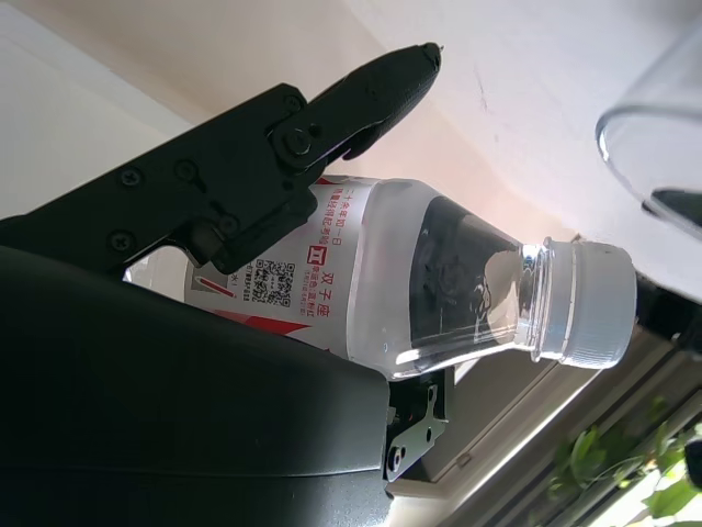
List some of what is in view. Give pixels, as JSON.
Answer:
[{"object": "white cap", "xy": [590, 304]}]

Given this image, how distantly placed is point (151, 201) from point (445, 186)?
730mm

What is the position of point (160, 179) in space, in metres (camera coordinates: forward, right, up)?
(0.075, -0.035, 0.015)

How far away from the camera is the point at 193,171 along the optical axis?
0.078 m

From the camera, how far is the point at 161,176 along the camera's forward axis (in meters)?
0.075

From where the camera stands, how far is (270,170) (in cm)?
8.6

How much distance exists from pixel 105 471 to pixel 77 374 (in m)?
0.012

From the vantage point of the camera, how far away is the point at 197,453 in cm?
5.6

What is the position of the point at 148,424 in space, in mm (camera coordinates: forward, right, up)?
(53, -26, -20)

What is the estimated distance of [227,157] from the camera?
0.081 m

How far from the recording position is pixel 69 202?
0.222 feet

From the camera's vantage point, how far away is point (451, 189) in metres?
0.773

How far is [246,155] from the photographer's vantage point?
8.3 cm

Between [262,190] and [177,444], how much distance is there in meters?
0.048
